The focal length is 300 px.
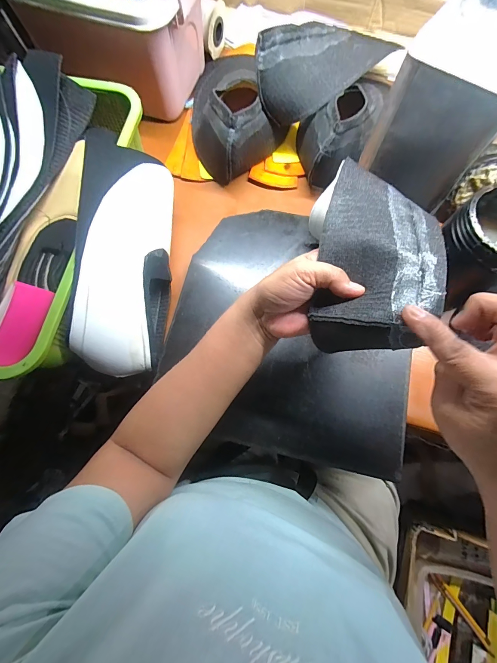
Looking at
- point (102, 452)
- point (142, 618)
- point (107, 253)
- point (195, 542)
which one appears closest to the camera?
point (142, 618)

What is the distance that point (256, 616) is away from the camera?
0.693 feet

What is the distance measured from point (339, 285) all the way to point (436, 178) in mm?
189

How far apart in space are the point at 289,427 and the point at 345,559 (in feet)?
0.45

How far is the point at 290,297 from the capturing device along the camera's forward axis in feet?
0.86

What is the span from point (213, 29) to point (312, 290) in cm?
54.1

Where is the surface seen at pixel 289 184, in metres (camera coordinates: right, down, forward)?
(0.065, -0.237, 0.484)

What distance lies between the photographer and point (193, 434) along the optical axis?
0.31 m

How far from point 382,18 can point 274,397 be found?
0.65m

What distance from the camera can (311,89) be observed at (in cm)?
41.0

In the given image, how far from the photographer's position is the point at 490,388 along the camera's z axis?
0.638 ft

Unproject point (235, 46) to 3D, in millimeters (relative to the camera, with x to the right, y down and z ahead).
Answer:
(-24, -527, 557)

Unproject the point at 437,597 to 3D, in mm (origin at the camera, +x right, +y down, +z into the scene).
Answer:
(404, 569, 645)

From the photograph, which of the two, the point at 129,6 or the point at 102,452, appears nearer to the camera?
the point at 102,452

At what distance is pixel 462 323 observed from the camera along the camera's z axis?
213 mm

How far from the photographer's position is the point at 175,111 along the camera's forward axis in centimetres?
51.0

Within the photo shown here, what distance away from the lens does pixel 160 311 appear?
434 mm

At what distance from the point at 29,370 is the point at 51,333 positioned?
0.143 feet

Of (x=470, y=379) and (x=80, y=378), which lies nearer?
(x=470, y=379)

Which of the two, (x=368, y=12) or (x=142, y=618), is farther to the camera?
(x=368, y=12)

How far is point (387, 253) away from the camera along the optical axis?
248mm

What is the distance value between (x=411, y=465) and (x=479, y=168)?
58.5 cm

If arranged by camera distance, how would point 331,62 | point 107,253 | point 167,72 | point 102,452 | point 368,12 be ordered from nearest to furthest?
point 102,452 < point 107,253 < point 331,62 < point 167,72 < point 368,12
